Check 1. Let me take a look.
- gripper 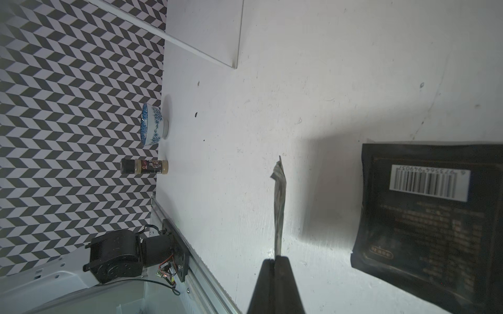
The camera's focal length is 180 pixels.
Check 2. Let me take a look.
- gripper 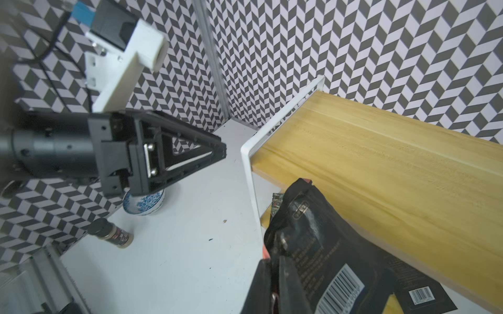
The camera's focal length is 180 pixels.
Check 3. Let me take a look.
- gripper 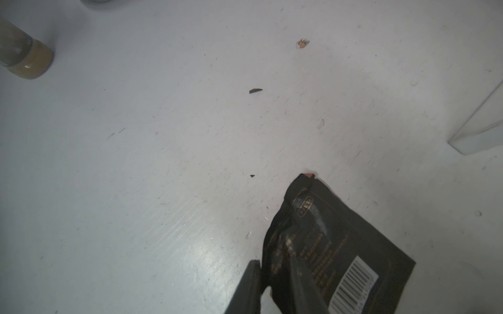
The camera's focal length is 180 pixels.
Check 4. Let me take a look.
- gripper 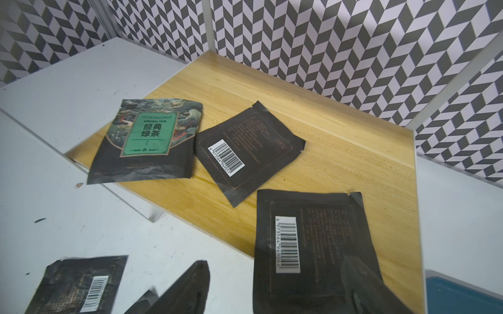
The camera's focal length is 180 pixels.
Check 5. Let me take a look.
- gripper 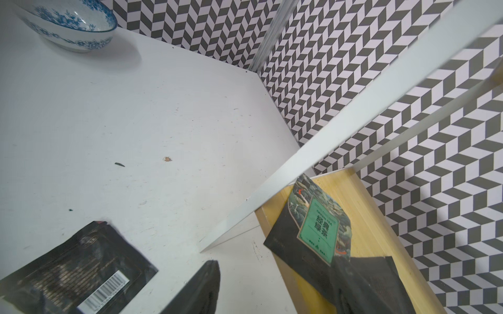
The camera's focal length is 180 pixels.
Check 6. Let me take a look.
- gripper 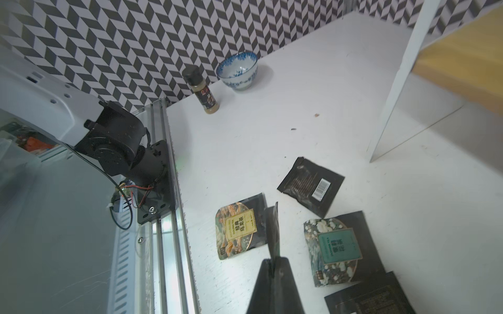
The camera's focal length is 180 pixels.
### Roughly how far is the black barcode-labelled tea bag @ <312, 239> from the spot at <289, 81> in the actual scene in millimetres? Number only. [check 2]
530

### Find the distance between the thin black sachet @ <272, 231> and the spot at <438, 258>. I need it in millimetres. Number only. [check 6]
244

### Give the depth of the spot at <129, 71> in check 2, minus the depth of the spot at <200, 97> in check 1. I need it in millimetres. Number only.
-194

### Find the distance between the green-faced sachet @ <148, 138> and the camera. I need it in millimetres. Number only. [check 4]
153

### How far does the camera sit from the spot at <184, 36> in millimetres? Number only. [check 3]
175

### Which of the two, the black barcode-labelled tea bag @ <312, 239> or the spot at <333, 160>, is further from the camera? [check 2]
spot at <333, 160>

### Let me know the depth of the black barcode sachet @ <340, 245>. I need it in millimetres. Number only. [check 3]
107

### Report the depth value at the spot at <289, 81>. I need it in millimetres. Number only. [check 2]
547

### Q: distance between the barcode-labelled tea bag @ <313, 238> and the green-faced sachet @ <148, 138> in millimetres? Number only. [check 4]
158

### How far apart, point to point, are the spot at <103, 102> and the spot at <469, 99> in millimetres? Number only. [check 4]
761

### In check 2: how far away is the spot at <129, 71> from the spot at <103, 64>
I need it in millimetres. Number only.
25

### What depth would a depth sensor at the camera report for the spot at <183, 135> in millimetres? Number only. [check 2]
173

